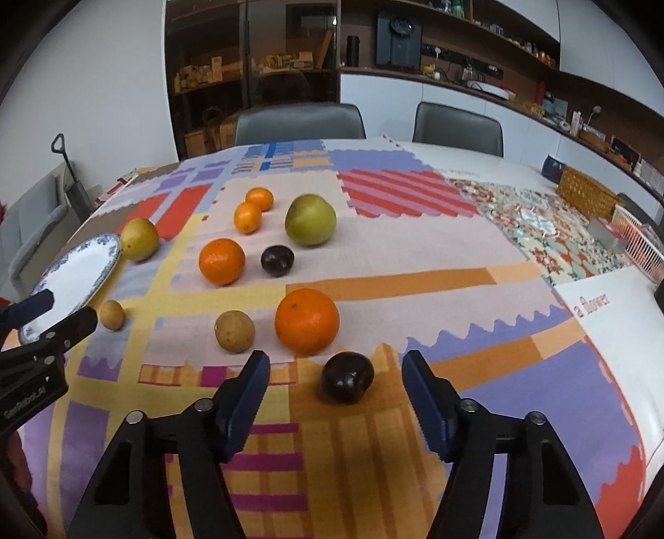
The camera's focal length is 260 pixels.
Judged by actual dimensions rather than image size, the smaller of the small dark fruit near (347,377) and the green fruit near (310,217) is the small dark fruit.
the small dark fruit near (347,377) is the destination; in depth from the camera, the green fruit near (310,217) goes closer
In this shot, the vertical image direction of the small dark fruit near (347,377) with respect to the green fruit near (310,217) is down.
